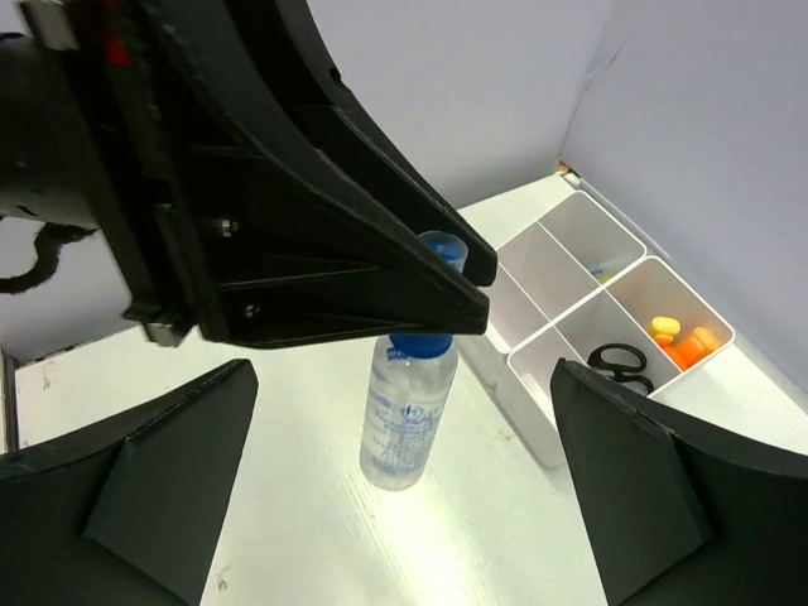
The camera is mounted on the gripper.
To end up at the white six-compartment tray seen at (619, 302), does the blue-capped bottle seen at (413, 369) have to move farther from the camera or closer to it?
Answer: farther
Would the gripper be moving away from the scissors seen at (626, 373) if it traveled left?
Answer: Yes.
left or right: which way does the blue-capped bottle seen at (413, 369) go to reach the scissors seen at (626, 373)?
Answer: right
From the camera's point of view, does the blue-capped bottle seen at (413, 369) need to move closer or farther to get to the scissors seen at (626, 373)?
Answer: farther
